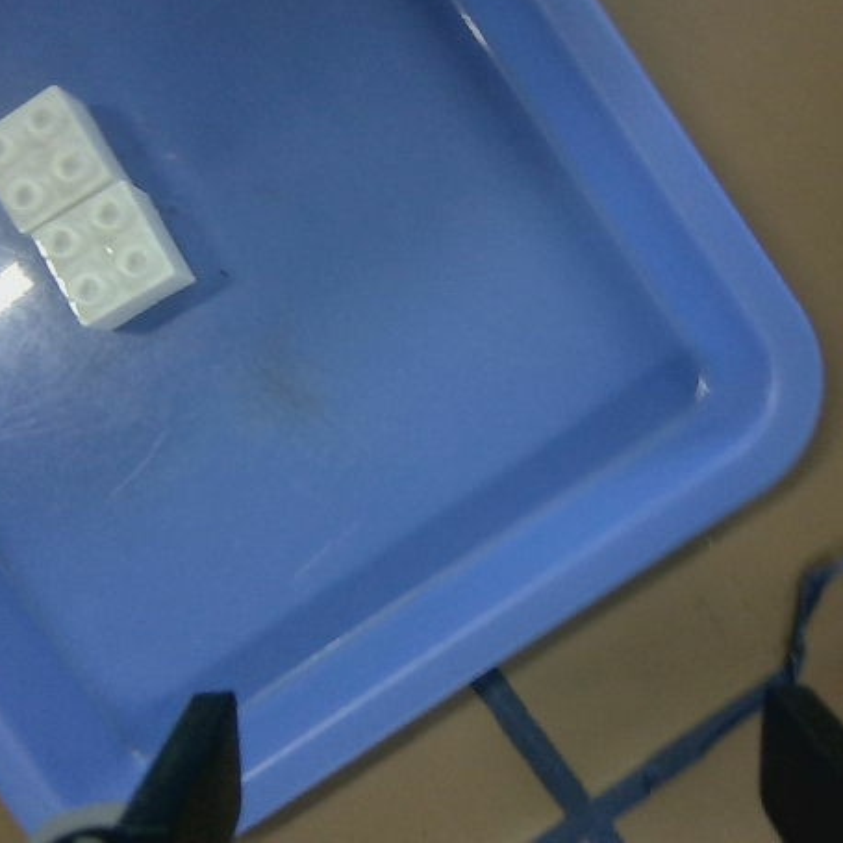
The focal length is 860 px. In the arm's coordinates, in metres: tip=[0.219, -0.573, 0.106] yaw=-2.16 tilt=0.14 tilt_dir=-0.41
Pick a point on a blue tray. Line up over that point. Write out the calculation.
Blue tray: at (484, 352)
Where the gripper would land: (484, 619)
Offset right in the image ≈ 0.002 m
Offset up in the image ≈ 0.077 m
Image right, in the arm's axes = (cos(yaw), sin(yaw)) = (cos(-2.16), sin(-2.16)) = (-0.556, -0.831)
Image up, in the arm's axes = (-sin(yaw), cos(yaw)) = (0.831, -0.556)
Move = offset right · image right + offset up · image up = 0.002 · (-0.556, -0.831) + 0.077 · (0.831, -0.556) = (0.063, -0.044) m
Target = tip + move = (0.219, -0.573) + (0.063, -0.044) = (0.282, -0.617) m
Length of the move = √(0.063² + (-0.044)²) = 0.077 m
Already lined up (within 0.02 m)? 0.077 ≥ 0.02, so no
